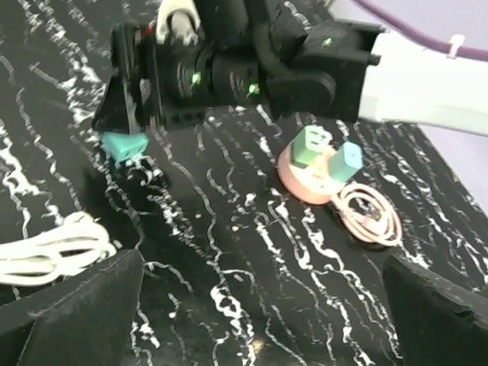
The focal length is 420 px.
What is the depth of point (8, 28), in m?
0.521
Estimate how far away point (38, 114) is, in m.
0.482
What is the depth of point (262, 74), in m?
0.360
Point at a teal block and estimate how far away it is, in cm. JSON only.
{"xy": [308, 144], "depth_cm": 55.6}
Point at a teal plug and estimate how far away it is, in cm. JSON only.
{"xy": [123, 148], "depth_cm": 48.0}
